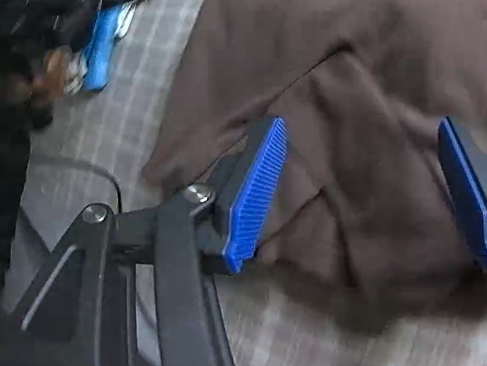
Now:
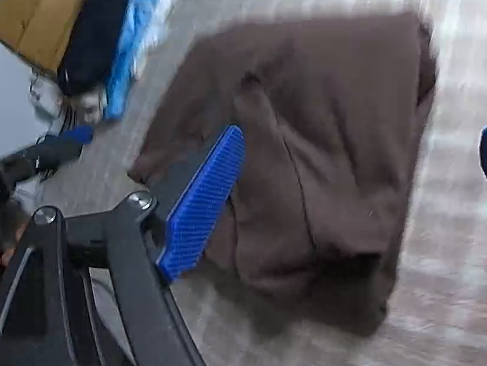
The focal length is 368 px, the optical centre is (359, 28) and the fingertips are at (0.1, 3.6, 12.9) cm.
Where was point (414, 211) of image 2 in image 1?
out of view
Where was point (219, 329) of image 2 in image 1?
[293, 338]
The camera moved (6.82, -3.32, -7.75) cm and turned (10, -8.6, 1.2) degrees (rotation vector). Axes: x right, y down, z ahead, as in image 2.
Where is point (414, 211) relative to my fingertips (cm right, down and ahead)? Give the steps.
Same point in image 1: out of view, so can't triangulate
Depth ≈ 20.2 cm
Right of the camera ≈ 3.4 cm
Down from the camera ≈ 11.1 cm
From the fingertips = (right, down, depth) − fingertips = (3.4, 11.1, 20.2) − (0.1, 3.6, 12.9) = (3.3, 7.5, 7.3) cm
Is that point where the fingertips would close? no
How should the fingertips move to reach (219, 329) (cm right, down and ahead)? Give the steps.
Same point in image 1: (293, 338)
Lens distortion: too large to triangulate
Depth ≈ 20.4 cm
Right of the camera ≈ -11.2 cm
Down from the camera ≈ 24.1 cm
From the fingertips = (right, down, depth) − fingertips = (-11.2, 24.1, 20.4) − (0.1, 3.6, 12.9) = (-11.3, 20.5, 7.5) cm
Is that point where the fingertips would close? no
